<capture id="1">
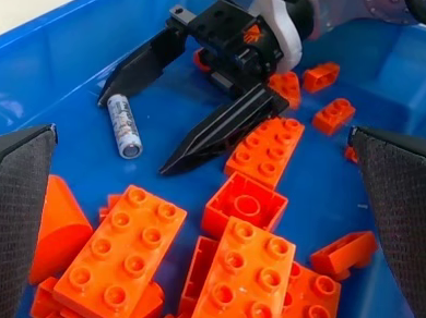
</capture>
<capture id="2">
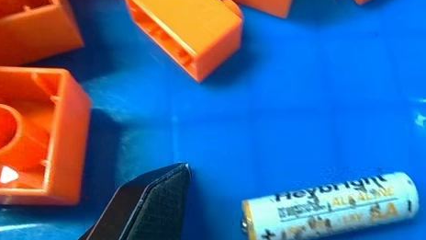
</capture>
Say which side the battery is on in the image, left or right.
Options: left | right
right
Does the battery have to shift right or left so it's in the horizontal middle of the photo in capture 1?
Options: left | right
right
